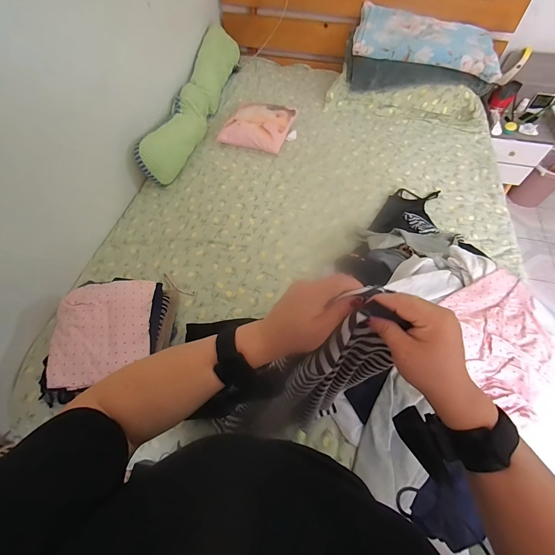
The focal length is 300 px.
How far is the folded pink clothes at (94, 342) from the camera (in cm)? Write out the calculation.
Edges: (87, 284), (87, 388)
Real size ≈ 26.4 cm
Size in pixels = 388 - 284 = 104 px
Depth = focal length × real size / size in pixels = 300 × 26.4 / 104 = 76.2 cm
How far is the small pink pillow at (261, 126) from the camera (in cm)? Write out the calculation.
Edges: (226, 122), (288, 134)
Real size ≈ 28.9 cm
Size in pixels = √((288 - 226)² + (134 - 122)²) = 63 px
Depth = focal length × real size / size in pixels = 300 × 28.9 / 63 = 137.6 cm
